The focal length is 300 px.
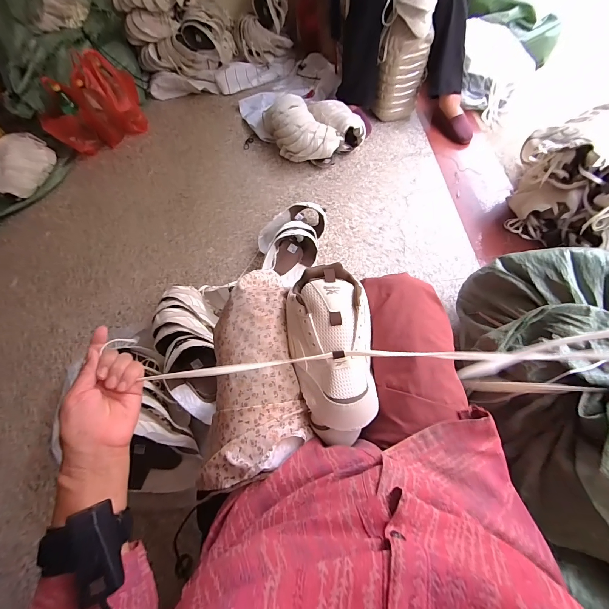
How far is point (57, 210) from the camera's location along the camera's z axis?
1203 mm

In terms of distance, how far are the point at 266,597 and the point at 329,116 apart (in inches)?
52.01

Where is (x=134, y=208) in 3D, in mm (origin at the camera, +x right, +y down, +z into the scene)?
(-658, -371, 1146)

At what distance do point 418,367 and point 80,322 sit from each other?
1.040 metres

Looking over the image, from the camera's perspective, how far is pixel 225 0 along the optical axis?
1.472 m

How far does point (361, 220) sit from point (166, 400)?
0.837 meters

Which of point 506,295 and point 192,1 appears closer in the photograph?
point 506,295

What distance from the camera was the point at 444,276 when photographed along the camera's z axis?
3.033 feet

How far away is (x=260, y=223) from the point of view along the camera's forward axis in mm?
1089

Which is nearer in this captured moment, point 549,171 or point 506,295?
point 506,295

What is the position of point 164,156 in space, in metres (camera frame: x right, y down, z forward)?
(-0.606, -0.640, 1.279)

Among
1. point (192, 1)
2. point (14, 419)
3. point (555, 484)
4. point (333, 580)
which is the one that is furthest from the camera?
point (192, 1)

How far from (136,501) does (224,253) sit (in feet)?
2.422

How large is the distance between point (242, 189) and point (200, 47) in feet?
3.077

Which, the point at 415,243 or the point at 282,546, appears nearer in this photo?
the point at 282,546

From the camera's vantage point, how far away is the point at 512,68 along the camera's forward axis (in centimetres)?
119.1

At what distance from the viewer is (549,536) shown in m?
0.496

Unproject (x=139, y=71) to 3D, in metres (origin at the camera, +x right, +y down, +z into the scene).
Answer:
(-0.812, -1.145, 1.452)

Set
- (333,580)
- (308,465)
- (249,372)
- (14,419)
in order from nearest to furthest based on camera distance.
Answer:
(333,580), (308,465), (249,372), (14,419)

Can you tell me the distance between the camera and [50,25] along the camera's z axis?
4.024 ft

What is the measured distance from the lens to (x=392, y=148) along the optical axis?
1195mm

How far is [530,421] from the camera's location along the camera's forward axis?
56.8cm

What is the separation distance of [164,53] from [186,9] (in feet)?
0.697
